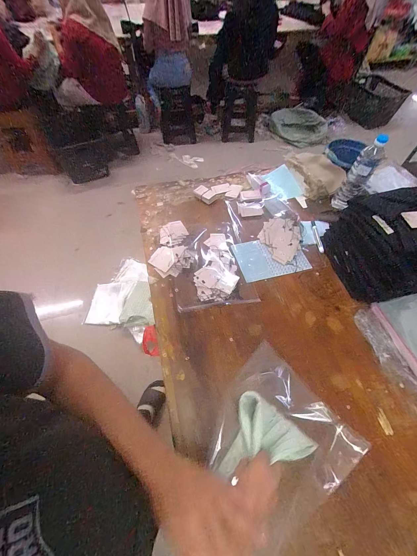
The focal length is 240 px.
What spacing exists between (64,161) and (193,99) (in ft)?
4.53

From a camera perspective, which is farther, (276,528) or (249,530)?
(276,528)

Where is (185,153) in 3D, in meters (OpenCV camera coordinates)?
(-0.223, -1.210, 2.278)

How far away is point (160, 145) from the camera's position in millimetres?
2451

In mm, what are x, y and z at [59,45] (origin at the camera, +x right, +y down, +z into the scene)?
(-987, -1543, 1561)

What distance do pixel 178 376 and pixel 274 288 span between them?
1.254 feet

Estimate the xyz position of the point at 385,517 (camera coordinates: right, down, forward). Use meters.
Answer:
(0.347, 0.471, 0.463)

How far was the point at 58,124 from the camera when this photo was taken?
1968mm

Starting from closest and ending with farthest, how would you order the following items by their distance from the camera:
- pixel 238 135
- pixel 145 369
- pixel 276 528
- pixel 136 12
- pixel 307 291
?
pixel 276 528
pixel 307 291
pixel 145 369
pixel 136 12
pixel 238 135

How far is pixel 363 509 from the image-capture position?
18.39 inches

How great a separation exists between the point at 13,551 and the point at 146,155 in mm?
2675

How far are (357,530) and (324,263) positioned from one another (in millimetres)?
633

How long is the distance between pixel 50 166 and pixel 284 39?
232.4 cm

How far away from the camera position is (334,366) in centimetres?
61.7

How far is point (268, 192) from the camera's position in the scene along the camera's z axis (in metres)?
0.93

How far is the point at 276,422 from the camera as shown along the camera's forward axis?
0.49 metres

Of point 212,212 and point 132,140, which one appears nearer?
point 212,212

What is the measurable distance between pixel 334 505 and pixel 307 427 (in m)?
0.14

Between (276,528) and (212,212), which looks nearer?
(276,528)

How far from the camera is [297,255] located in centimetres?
78.9

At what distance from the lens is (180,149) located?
232.2 centimetres

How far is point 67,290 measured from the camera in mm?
2275

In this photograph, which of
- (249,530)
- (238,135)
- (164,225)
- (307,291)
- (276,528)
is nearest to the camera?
(249,530)
